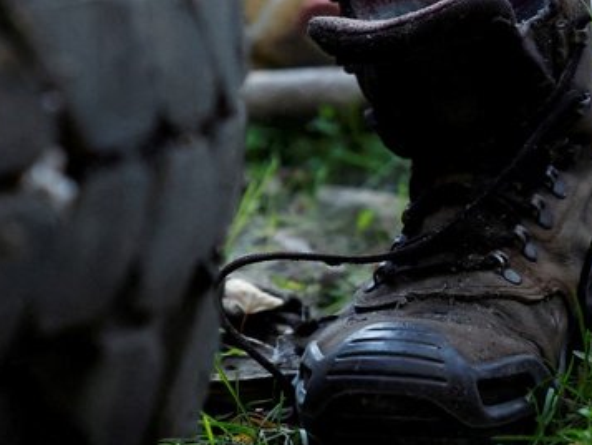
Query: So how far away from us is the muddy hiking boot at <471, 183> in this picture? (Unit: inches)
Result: about 42.4 inches
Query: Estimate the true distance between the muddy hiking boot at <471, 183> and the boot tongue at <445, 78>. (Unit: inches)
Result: about 2.0 inches
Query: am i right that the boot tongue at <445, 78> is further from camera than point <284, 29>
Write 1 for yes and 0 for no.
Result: 0
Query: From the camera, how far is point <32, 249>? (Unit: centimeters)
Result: about 76.0 centimeters
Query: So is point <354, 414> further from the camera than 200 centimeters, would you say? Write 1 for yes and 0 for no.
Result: 0
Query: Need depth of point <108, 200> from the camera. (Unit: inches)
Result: about 30.6 inches
